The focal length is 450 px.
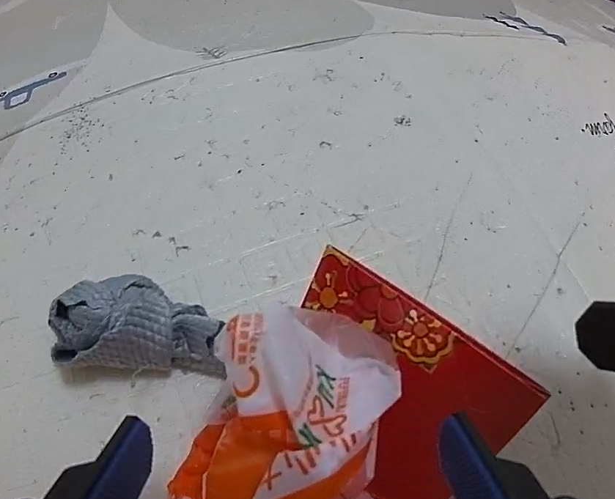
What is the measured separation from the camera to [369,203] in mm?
245

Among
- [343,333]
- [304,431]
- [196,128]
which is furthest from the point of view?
[196,128]

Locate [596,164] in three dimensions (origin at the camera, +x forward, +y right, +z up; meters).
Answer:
(0.297, 0.225, 0.073)

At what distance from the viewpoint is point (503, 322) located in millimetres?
208

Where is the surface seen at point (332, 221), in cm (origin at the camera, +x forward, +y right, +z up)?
(23.7, 1.3, 1.5)

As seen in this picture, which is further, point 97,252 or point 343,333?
point 97,252

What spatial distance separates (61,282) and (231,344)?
0.152 m

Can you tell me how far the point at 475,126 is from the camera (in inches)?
11.68

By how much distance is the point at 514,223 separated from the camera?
247 mm

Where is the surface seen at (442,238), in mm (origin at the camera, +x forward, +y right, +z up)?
(235, 73, 7)

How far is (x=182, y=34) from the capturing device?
14.56 inches

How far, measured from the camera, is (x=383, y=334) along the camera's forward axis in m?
0.137

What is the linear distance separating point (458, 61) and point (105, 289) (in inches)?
13.02

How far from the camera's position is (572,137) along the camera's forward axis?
0.311 meters

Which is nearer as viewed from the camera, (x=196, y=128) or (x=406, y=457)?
(x=406, y=457)

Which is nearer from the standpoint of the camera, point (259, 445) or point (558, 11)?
point (259, 445)

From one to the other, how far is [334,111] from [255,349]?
223 millimetres

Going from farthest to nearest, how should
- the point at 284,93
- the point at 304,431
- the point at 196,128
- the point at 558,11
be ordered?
1. the point at 558,11
2. the point at 284,93
3. the point at 196,128
4. the point at 304,431

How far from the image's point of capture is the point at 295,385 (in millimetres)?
102

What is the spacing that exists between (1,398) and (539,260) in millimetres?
291

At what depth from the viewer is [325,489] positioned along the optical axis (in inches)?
3.70

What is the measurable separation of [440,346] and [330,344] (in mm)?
36

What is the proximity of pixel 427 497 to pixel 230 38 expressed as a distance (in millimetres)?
367
